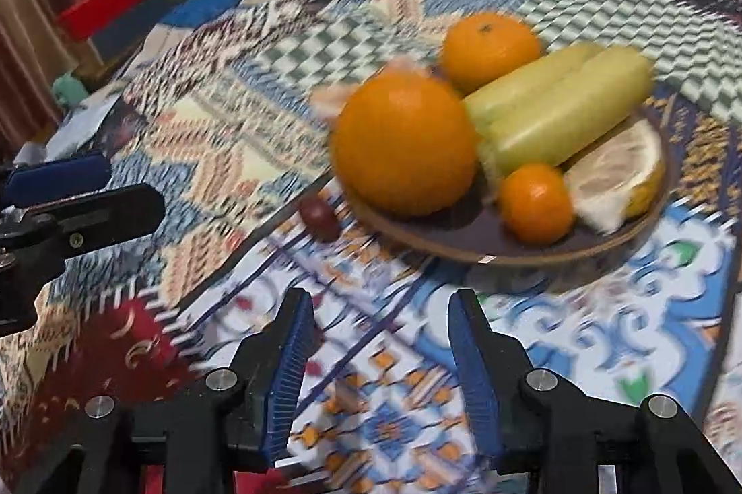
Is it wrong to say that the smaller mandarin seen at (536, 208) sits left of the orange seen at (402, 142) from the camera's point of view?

Yes.

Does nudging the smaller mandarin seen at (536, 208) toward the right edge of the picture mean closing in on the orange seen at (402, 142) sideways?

No.

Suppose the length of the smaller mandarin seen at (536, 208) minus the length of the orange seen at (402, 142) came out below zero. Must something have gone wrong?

No.

